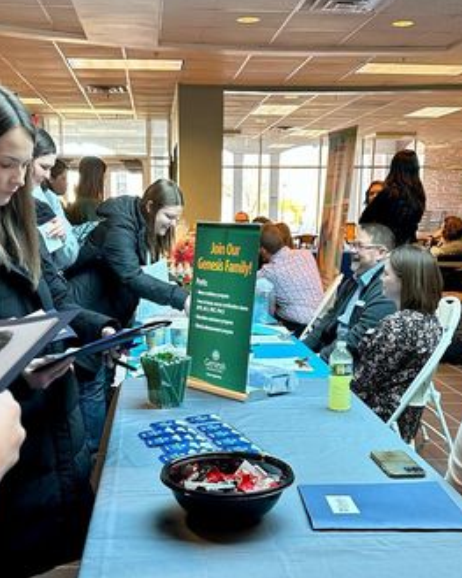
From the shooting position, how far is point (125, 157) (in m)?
23.1

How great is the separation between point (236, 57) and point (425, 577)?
8.16 m

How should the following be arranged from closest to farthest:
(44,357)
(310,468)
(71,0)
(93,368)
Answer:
(44,357) < (310,468) < (93,368) < (71,0)

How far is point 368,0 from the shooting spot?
6.34 m

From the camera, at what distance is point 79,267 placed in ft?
10.9

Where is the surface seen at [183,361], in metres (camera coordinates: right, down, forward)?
(-0.13, 0.20, 2.15)

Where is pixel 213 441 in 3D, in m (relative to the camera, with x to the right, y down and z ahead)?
(-0.04, 0.36, 1.80)

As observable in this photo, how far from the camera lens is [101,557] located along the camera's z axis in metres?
1.23

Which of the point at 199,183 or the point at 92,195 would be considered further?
the point at 199,183

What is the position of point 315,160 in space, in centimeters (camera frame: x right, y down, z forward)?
(206, -310, 1935)

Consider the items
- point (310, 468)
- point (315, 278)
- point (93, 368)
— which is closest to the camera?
point (310, 468)

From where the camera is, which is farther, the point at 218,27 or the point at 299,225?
the point at 299,225

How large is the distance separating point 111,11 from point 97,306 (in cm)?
411

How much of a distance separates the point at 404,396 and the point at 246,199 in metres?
15.6

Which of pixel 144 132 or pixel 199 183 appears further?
pixel 144 132

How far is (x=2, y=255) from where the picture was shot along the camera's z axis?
5.91ft

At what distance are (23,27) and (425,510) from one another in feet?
22.8

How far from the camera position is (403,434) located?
123 inches

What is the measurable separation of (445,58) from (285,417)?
7.56 m

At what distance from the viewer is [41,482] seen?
175cm

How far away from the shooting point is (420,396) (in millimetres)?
3144

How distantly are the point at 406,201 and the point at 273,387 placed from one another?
134 inches

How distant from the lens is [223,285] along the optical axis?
2.29 meters
